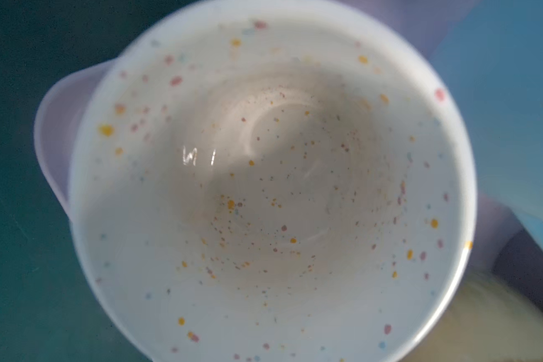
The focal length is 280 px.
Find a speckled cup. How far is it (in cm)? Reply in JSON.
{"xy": [269, 200], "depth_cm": 14.4}
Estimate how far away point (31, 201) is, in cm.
14.5
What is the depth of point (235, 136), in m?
0.130
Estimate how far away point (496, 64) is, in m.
0.074
